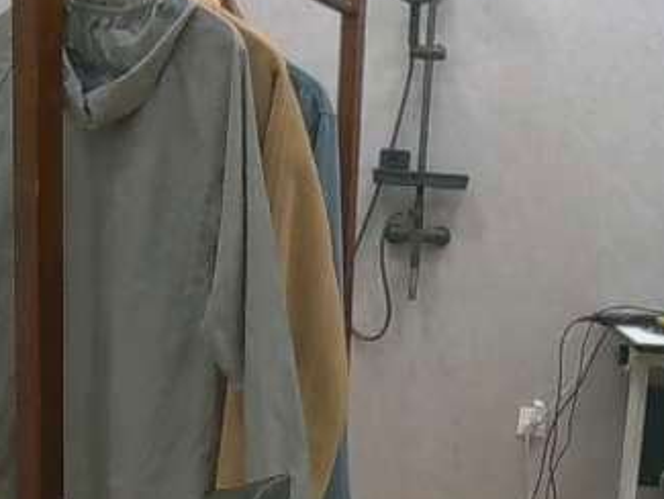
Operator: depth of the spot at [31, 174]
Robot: approximately 0.92 meters
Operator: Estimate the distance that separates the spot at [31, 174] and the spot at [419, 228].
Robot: approximately 1.53 meters
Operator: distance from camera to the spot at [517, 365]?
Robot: approximately 2.39 meters
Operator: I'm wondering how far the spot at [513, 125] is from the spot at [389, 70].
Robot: approximately 0.40 meters
